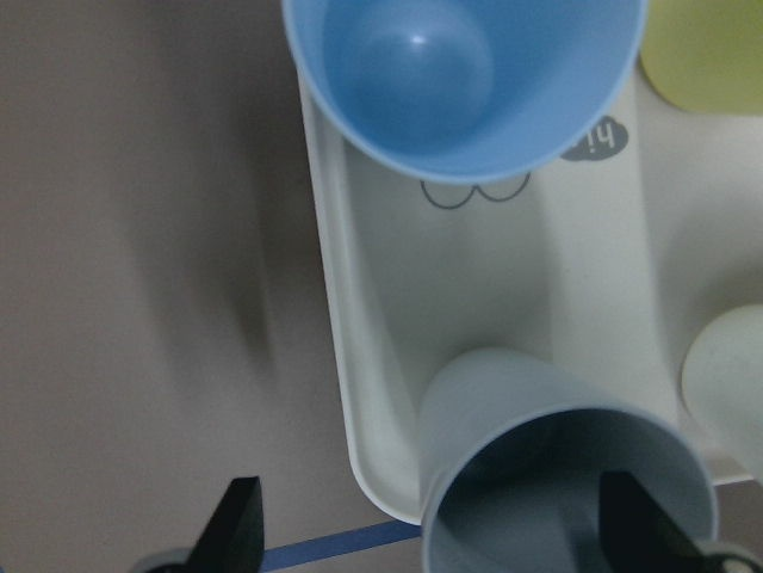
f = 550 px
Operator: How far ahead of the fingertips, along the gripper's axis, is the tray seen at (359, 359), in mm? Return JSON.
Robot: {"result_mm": 54}
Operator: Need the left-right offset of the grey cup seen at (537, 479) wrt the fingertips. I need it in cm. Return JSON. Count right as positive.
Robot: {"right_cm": 4.5}
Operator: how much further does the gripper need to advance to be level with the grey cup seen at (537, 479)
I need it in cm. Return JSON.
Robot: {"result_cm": 4.6}
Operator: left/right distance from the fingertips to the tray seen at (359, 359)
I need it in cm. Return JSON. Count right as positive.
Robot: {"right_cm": -2.2}
